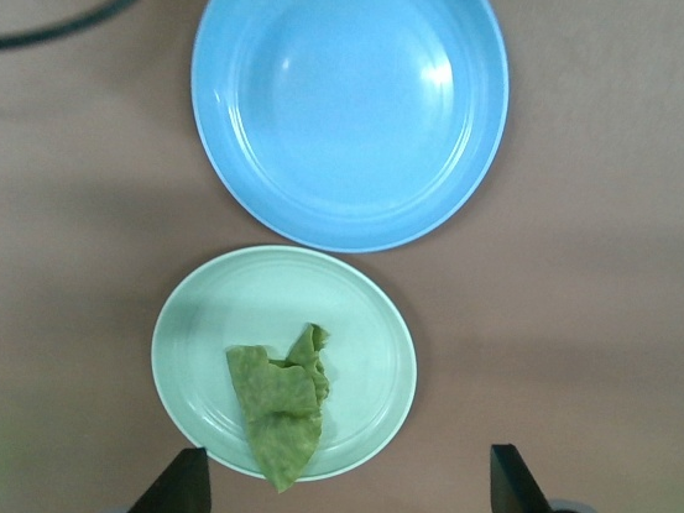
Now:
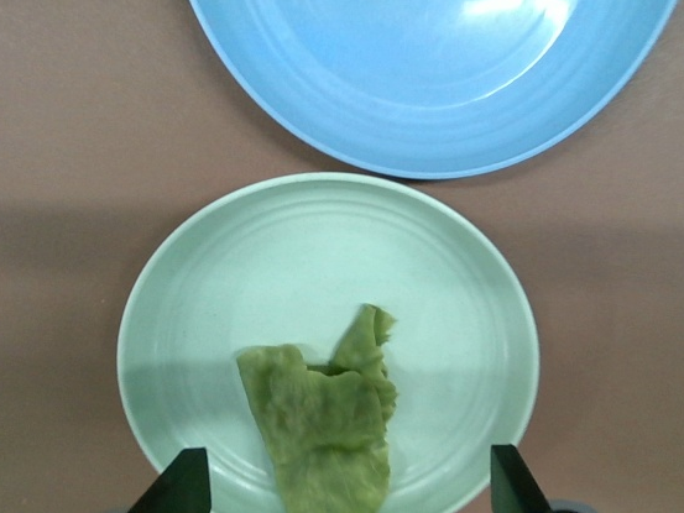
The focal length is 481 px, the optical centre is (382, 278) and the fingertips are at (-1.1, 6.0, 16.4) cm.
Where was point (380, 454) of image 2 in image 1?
[316, 421]
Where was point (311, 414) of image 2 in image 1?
[269, 391]
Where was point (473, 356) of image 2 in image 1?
[380, 360]
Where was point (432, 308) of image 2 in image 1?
[353, 328]
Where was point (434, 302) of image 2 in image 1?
[355, 324]
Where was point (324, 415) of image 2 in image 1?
[277, 392]
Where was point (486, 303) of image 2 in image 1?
[388, 327]
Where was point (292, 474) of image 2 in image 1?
[257, 428]
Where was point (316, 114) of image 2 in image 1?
[276, 206]
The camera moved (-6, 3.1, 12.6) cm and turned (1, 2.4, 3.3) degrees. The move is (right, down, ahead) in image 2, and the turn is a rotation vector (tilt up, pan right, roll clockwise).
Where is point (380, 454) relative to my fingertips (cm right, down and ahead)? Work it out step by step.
Same point in image 1: (316, 421)
Lens distortion: small
With the camera's turn undone = (316, 421) rotated by (-1, -2.4, -3.3) degrees = (304, 435)
Disparity in x = 304 - 380 = -76 px
Pixels from centre = 304 - 382 = -78 px
Depth = (focal length × move right - pixels from centre × move ahead) / disparity = (481 × (-6) - (-78) × 12.6) / (-76) = (-2886 - (-982.8)) / (-76) = -1903.2 / (-76) = 25.0 cm
Right of the camera = (x - centre x) × depth / focal length = (380 - 382) × 25.0 / 481 = -0.1 cm
Down from the camera = (y - centre y) × depth / focal length = (454 - 278) × 25.0 / 481 = 9.1 cm
From the fingertips = (right, down, depth) - fingertips = (-0.1, 9.1, 25.0) - (-1.1, 6.0, 16.4) = (1.0, 3.1, 8.6) cm
Between the fingers? no
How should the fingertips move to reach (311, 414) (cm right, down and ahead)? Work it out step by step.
Same point in image 1: (269, 391)
Lens distortion: small
With the camera's turn undone = (269, 391) rotated by (-1, -2.4, -3.3) degrees = (254, 408)
Disparity in x = 254 - 311 = -57 px
Pixels from centre = 254 - 382 = -128 px
Depth = (focal length × move right - pixels from centre × move ahead) / disparity = (481 × (-6) - (-128) × 12.6) / (-57) = (-2886 - (-1612.8)) / (-57) = -1273.2 / (-57) = 22.3 cm
Right of the camera = (x - centre x) × depth / focal length = (311 - 382) × 22.3 / 481 = -3.3 cm
Down from the camera = (y - centre y) × depth / focal length = (414 - 278) × 22.3 / 481 = 6.3 cm
From the fingertips = (right, down, depth) - fingertips = (-3.3, 6.3, 22.3) - (-1.1, 6.0, 16.4) = (-2.2, 0.3, 5.9) cm
Between the fingers? no
